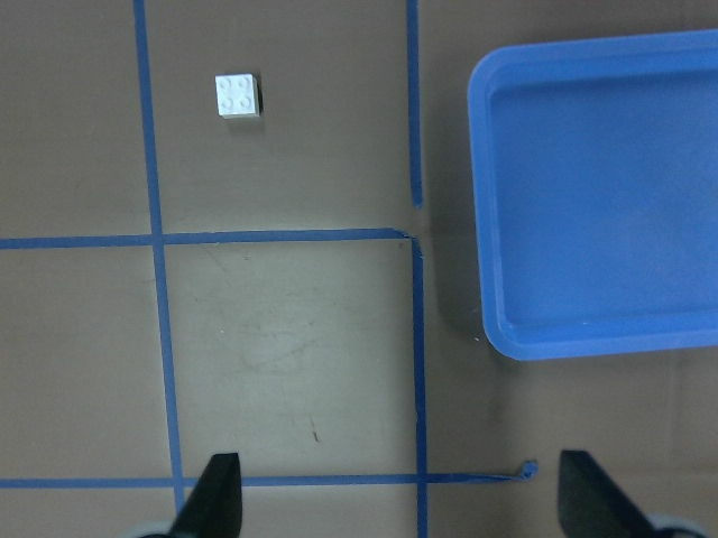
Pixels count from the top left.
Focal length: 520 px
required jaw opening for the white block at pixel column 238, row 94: 3.4 centimetres
